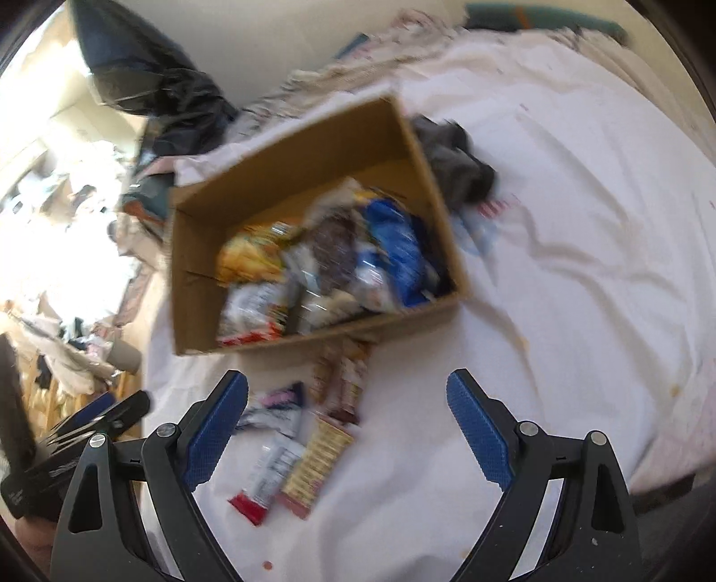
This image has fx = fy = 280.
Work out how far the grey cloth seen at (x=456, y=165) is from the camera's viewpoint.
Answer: About 25.4 centimetres
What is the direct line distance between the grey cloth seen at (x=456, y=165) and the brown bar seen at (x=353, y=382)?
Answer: About 24.4 centimetres
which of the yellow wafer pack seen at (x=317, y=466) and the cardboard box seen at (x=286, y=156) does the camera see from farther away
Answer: The cardboard box
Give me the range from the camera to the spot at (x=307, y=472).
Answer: About 20.2 centimetres
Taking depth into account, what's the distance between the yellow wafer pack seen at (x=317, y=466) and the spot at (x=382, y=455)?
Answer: About 5.6 centimetres
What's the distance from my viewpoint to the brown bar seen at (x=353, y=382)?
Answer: About 23.8 centimetres
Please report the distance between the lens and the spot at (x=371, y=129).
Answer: About 22.9 centimetres
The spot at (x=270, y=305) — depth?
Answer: About 25.6 centimetres
